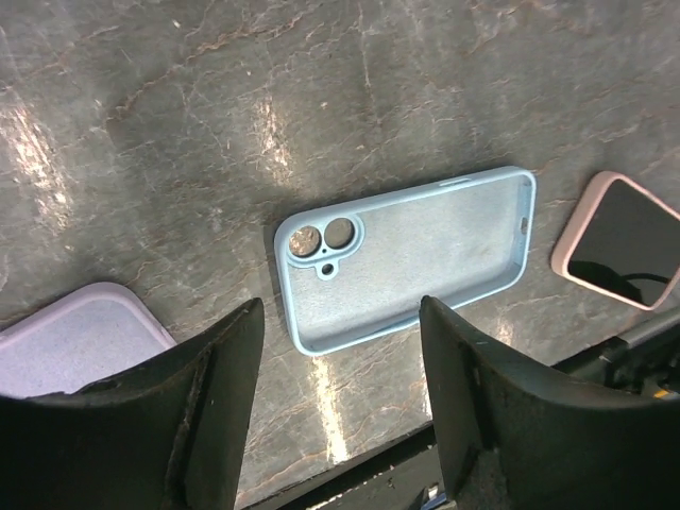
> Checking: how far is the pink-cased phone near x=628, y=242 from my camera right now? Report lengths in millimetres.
It's 297 millimetres away.
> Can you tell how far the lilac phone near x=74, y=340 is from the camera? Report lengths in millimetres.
Estimated at 166 millimetres.
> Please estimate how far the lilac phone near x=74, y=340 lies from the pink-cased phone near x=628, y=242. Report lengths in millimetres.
About 342 millimetres.
